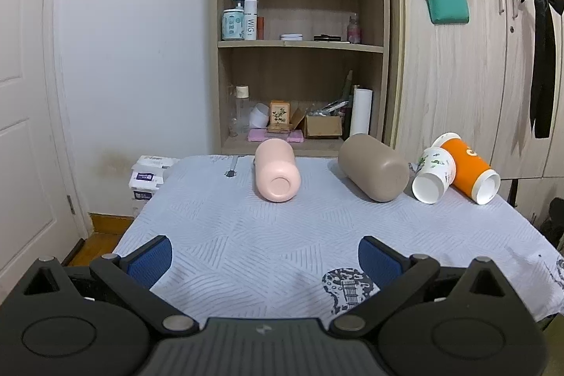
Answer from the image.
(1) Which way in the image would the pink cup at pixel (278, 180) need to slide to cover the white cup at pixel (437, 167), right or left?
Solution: Right.
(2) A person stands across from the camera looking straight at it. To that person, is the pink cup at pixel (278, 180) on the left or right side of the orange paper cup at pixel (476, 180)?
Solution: Right.
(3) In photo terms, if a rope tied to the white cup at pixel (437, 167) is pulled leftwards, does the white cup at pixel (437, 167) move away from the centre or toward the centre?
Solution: Toward the centre.
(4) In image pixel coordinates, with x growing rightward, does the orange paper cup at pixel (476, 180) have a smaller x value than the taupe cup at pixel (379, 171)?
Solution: No.
